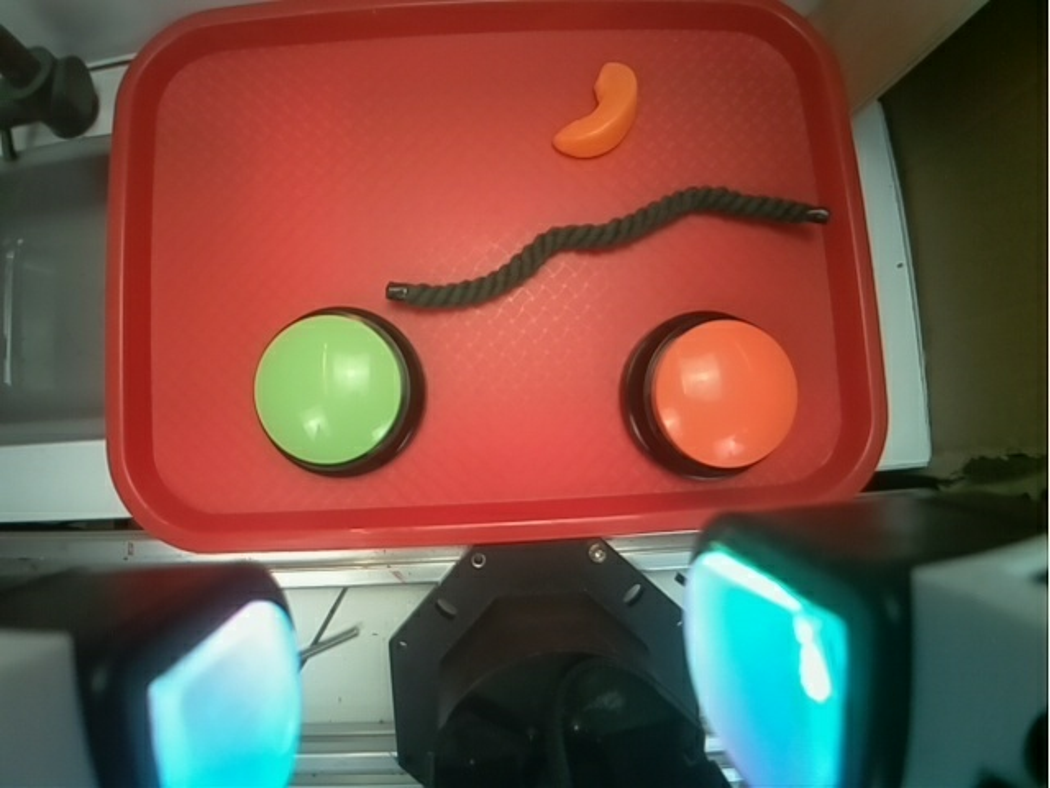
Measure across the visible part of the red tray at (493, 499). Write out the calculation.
True span ≈ 40.9 cm
Edge pixels: (108, 281), (869, 255)
Span in pixels = √((869 - 108)² + (281 - 255)²) = 761 px
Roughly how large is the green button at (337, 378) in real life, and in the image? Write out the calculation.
True span ≈ 7.1 cm
Edge pixels: (282, 449), (376, 328)
Span in pixels = √((376 - 282)² + (449 - 328)²) = 153 px
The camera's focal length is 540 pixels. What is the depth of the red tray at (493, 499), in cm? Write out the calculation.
Depth = focal length × true span / span in pixels = 540 × 40.9 / 761 = 29.0 cm
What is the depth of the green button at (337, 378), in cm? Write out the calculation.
Depth = focal length × true span / span in pixels = 540 × 7.1 / 153 = 25.1 cm
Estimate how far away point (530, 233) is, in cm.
29.3
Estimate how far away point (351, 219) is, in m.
0.292
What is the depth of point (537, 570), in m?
0.263
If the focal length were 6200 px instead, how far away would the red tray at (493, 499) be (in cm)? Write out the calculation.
Depth = focal length × true span / span in pixels = 6200 × 40.9 / 761 = 333.2 cm
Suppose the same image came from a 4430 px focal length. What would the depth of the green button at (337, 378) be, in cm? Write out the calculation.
Depth = focal length × true span / span in pixels = 4430 × 7.1 / 153 = 205.6 cm
